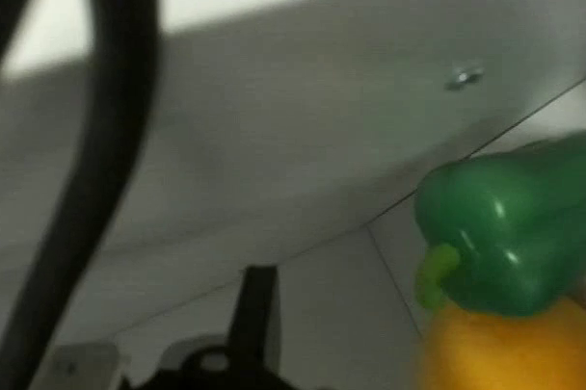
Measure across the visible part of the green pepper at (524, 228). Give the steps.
Real span ≈ 4.1 cm
Edges: (506, 153), (544, 309)
Span in pixels = sqrt((544 - 506)^2 + (309 - 153)^2) = 161 px
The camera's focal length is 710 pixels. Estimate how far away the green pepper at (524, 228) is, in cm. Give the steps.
Depth = focal length * real span / span in pixels = 710 * 4.1 / 161 = 18.1 cm
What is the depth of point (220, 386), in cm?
10.7
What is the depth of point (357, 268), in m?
0.349
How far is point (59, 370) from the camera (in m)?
0.107
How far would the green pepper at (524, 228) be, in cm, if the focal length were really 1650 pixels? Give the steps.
Depth = focal length * real span / span in pixels = 1650 * 4.1 / 161 = 42.0 cm
